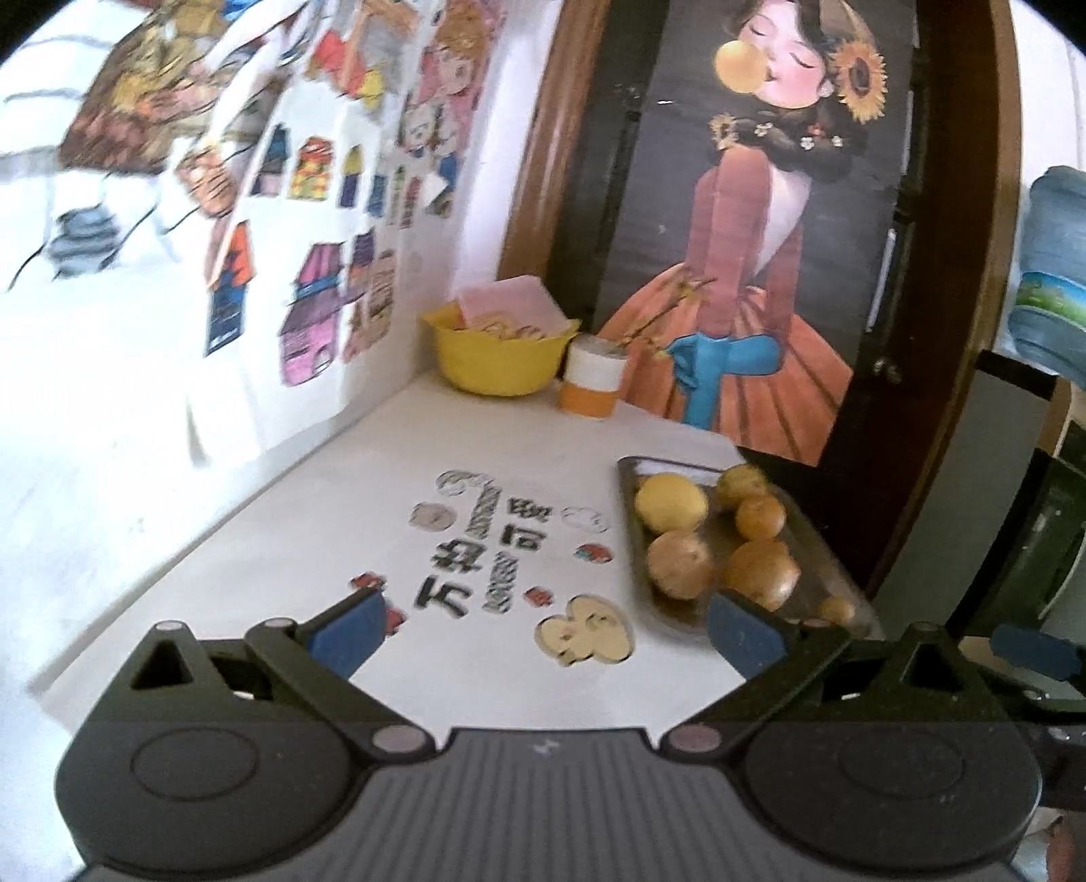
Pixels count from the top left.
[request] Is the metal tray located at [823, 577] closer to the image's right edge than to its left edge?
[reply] yes
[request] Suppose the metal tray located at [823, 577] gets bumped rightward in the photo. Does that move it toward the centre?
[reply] no
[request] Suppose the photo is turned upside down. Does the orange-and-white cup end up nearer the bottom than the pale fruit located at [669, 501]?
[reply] yes
